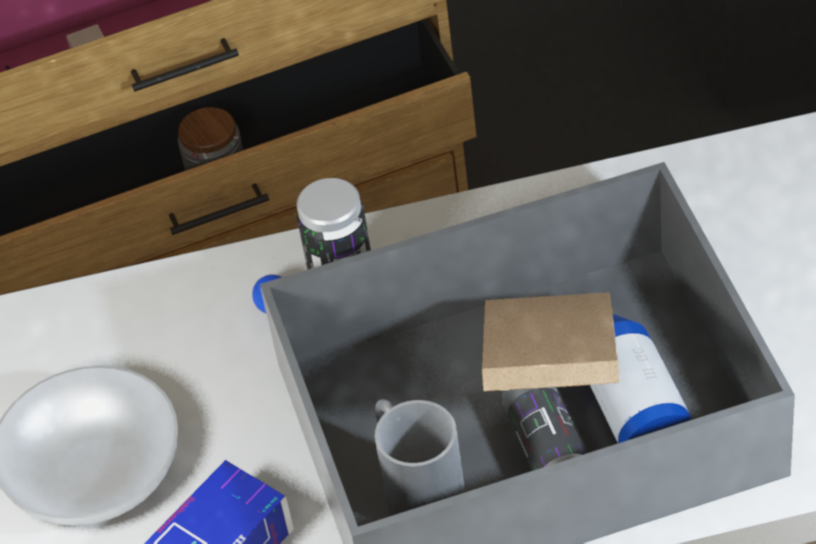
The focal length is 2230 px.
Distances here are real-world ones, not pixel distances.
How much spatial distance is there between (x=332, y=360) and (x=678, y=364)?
0.330 metres

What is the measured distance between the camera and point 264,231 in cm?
338.9

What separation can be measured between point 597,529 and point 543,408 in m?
0.122

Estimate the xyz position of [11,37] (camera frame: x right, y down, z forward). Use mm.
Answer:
(-535, -316, 3014)

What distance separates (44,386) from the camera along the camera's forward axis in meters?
2.105

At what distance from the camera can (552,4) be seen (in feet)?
12.592

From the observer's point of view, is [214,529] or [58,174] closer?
[214,529]

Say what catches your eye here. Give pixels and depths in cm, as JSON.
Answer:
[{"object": "mug", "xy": [416, 444], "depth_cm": 202.0}, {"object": "bowl", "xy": [86, 444], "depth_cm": 210.6}]

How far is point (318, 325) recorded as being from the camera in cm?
211.7

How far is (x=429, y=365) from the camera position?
6.984ft

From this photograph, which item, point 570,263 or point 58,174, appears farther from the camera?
point 58,174

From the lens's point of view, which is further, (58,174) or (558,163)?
(558,163)

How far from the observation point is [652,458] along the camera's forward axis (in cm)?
192.1

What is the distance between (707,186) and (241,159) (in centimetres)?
99.1

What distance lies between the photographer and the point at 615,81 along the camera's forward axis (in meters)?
3.701

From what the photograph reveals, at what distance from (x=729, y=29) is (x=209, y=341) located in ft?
5.103

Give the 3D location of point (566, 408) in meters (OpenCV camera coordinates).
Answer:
(0.148, 0.127, 2.079)

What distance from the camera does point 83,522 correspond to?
200.3 centimetres
